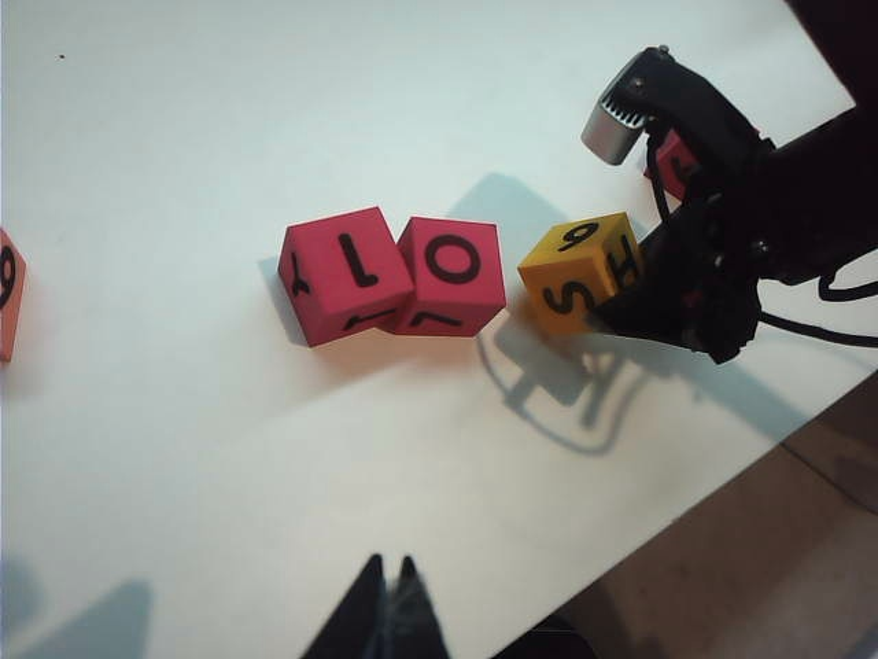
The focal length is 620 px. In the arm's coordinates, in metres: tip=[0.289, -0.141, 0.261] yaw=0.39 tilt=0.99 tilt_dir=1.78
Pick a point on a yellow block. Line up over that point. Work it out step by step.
Yellow block: at (583, 261)
Spot straight below the gripper: (296, 620)
Gap right in the picture ≈ 0.120 m
Gap up in the picture ≈ 0.171 m
Picture right, in the arm's axes = (cos(yaw), sin(yaw)) = (cos(0.39), sin(0.39)) = (0.925, 0.380)
Picture up, in the arm's axes = (-sin(yaw), cos(yaw)) = (-0.380, 0.925)
Move = gap right × picture right + gap up × picture up = 0.120 × (0.925, 0.380) + 0.171 × (-0.380, 0.925) = (0.046, 0.204) m
New position = tip + move = (0.289, -0.141) + (0.046, 0.204) = (0.335, 0.063) m
Distance to move = √(0.046² + 0.204²) = 0.209 m
Lined up before moving (within 0.02 m)? 0.209 ≥ 0.02, so no
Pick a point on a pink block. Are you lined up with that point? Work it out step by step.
Pink block: at (343, 271)
Spot straight below the gripper: (296, 620)
Gap right in the picture ≈ -0.002 m
Gap up in the picture ≈ 0.149 m
Picture right, in the arm's axes = (cos(yaw), sin(yaw)) = (cos(0.39), sin(0.39)) = (0.925, 0.380)
Picture up, in the arm's axes = (-sin(yaw), cos(yaw)) = (-0.380, 0.925)
Move = gap right × picture right + gap up × picture up = -0.002 × (0.925, 0.380) + 0.149 × (-0.380, 0.925) = (-0.058, 0.137) m
New position = tip + move = (0.289, -0.141) + (-0.058, 0.137) = (0.231, -0.004) m
Distance to move = √((-0.058)² + 0.137²) = 0.149 m
Lined up (within 0.02 m)? 0.149 ≥ 0.02, so no
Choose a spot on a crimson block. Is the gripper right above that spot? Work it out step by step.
Crimson block: at (14, 267)
Spot straight below the gripper: (296, 620)
Gap right in the picture ≈ -0.150 m
Gap up in the picture ≈ 0.144 m
Picture right, in the arm's axes = (cos(yaw), sin(yaw)) = (cos(0.39), sin(0.39)) = (0.925, 0.380)
Picture up, in the arm's axes = (-sin(yaw), cos(yaw)) = (-0.380, 0.925)
Move = gap right × picture right + gap up × picture up = -0.150 × (0.925, 0.380) + 0.144 × (-0.380, 0.925) = (-0.193, 0.076) m
New position = tip + move = (0.289, -0.141) + (-0.193, 0.076) = (0.096, -0.065) m
Distance to move = √((-0.193)² + 0.076²) = 0.207 m
Lined up (within 0.02 m)? 0.207 ≥ 0.02, so no
